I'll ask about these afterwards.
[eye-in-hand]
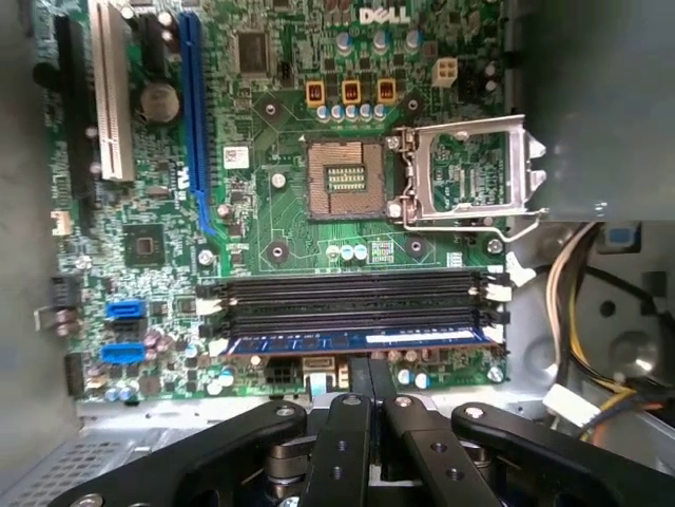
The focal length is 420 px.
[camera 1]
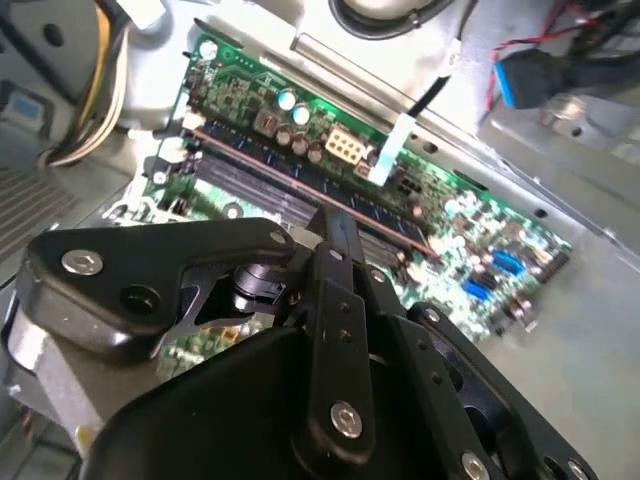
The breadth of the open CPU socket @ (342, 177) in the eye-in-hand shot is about 4.0 cm.
